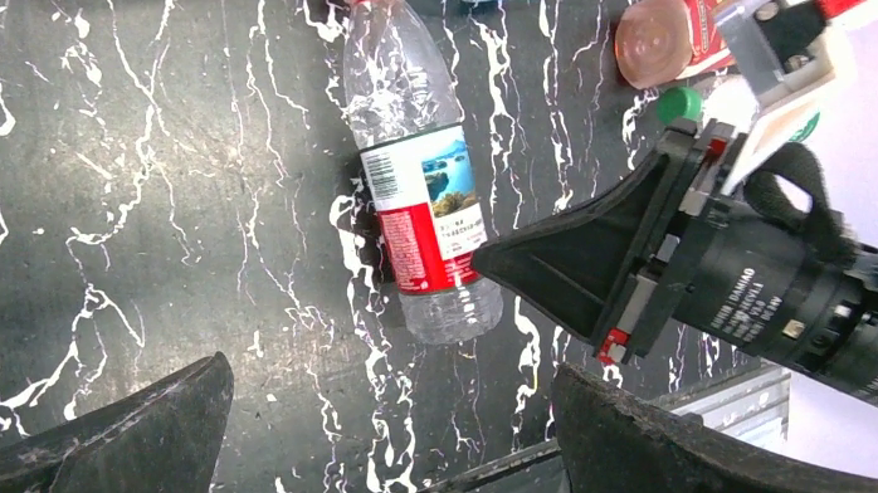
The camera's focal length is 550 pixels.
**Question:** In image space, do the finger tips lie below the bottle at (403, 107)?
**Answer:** Yes.

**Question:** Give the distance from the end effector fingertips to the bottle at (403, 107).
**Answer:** It measures 0.239 m.

